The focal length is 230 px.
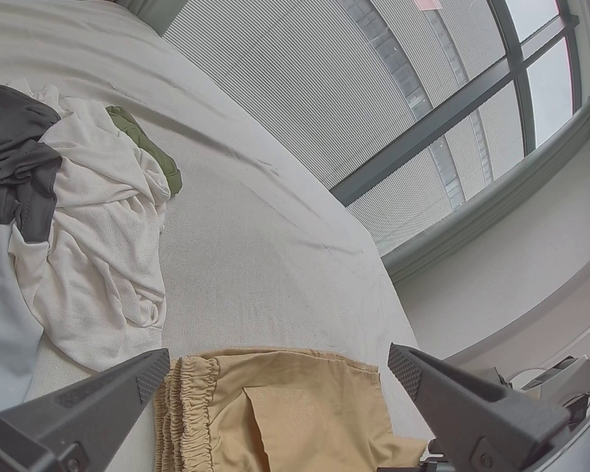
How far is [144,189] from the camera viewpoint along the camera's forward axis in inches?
8.25

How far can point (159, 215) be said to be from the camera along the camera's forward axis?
258mm

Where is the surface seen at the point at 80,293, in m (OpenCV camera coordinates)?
(-0.163, 0.045, 0.132)

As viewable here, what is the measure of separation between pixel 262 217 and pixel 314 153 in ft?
3.186

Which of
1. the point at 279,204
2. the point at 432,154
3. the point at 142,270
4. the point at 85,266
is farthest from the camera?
the point at 432,154

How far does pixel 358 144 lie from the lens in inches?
53.22

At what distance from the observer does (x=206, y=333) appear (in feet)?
0.779

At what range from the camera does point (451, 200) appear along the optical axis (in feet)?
5.308

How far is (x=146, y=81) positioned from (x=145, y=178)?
0.364m

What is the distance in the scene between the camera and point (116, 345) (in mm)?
146

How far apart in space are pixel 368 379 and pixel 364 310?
0.254 meters

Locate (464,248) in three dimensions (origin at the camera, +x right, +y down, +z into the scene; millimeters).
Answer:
(1450, 108, 1765)

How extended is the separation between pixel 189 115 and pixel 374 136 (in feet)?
3.860

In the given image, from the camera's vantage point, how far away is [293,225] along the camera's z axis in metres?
0.594

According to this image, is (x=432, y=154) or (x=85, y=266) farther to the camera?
(x=432, y=154)

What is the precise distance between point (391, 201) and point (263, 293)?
143.1cm

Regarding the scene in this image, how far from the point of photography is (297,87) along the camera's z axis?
1.060 metres

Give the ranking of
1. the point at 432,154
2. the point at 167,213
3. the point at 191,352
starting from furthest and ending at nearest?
1. the point at 432,154
2. the point at 167,213
3. the point at 191,352

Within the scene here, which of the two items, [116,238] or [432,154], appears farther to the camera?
[432,154]

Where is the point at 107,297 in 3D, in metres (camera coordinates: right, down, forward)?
(-0.152, 0.051, 0.150)

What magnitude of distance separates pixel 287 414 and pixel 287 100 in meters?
1.249

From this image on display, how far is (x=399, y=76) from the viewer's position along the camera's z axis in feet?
3.568
